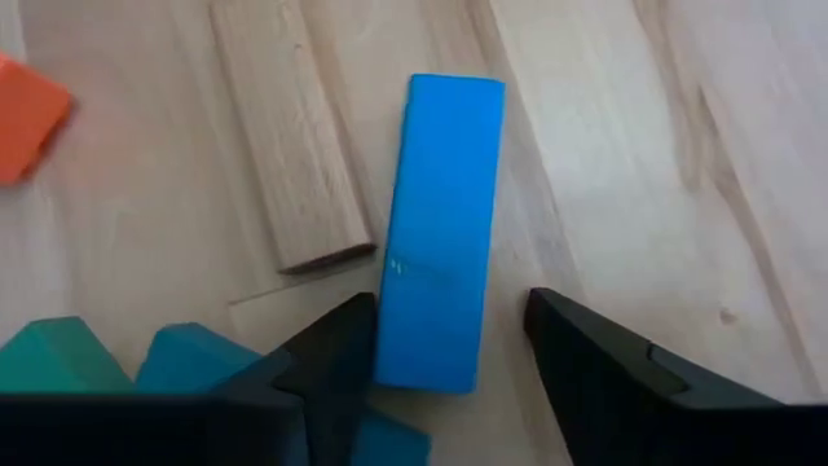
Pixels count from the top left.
In the camera view, does sliding the wooden bar at <291, 154> away from the long blue bar at <440, 259> mean moving it left or right?
Options: left | right
left
If you widened the canvas to add room next to the wooden bar at <291, 154> on the side away from the long blue bar at <440, 259>, which edge would you extend, right or left?
Options: right | left
left
